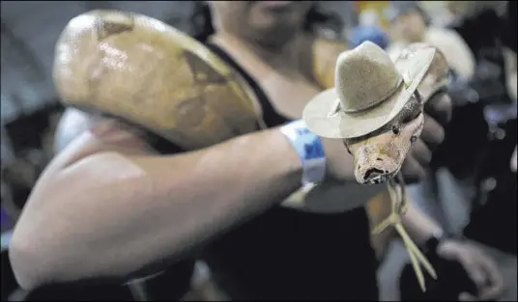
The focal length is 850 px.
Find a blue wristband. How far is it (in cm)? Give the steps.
Location: (306, 151)
Endpoints: (294, 122), (320, 181)
Apparent size = √((320 − 294)² + (181 − 122)²) = 64 px
Actual size ≈ 6.2 cm
Distance from the camera = focal length × actual size ÷ apparent size = 850 × 6.2 ÷ 64 = 82.3 cm
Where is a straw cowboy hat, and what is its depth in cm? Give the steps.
Location: (366, 91)
Endpoints: (309, 128), (433, 48)
Apparent size = √((433 − 309)² + (128 − 48)²) = 148 px
Actual size ≈ 12.3 cm
Distance from the camera = focal length × actual size ÷ apparent size = 850 × 12.3 ÷ 148 = 70.6 cm
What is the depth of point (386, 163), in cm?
67.0
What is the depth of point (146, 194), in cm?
81.1
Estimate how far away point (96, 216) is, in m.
0.81
